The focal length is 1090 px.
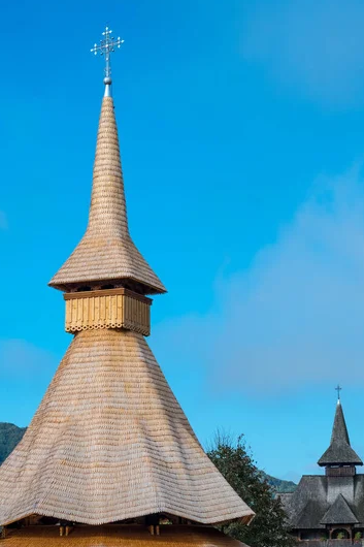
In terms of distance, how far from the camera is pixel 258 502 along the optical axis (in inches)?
1949

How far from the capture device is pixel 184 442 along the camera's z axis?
2871cm

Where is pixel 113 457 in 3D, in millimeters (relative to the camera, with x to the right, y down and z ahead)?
(-1679, 4542, 26911)

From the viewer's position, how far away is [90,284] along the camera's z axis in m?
30.1

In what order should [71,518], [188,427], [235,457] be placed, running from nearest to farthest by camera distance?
[71,518] < [188,427] < [235,457]

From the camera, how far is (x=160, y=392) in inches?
1149

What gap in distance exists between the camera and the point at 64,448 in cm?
2673

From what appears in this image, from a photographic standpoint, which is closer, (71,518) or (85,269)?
(71,518)

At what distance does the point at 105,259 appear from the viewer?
29956mm

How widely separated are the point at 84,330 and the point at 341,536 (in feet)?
173

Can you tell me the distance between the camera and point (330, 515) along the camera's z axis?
7816cm

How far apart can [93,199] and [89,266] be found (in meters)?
2.69

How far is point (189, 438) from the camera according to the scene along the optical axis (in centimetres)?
2908

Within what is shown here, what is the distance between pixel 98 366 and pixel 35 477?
141 inches

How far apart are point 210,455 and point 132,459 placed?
2462 centimetres

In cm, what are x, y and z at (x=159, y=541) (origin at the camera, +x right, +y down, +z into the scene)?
(-54, 641, 2611)

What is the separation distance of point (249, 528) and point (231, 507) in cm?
2136

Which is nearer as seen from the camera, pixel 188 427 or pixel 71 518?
pixel 71 518

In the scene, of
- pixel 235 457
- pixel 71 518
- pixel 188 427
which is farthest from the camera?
pixel 235 457

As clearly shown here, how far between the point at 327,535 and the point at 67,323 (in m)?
53.0

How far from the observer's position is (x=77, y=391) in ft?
93.6

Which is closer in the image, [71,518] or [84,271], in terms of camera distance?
[71,518]

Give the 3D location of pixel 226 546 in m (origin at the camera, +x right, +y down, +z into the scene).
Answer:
(1.11, 6.85, 27.42)
